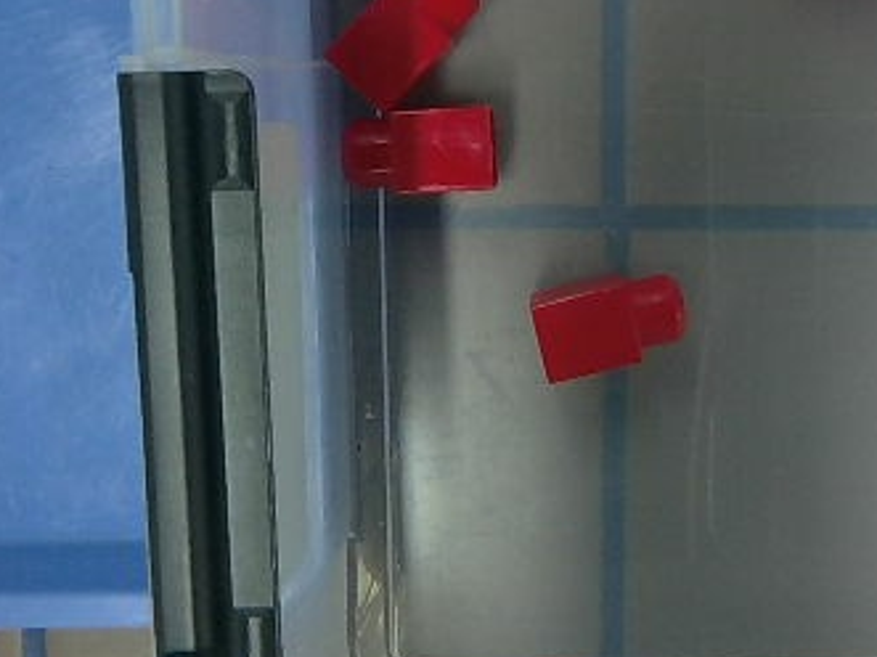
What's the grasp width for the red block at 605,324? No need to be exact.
About 0.03 m across.
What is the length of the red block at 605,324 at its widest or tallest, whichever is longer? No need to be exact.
Roughly 0.06 m.
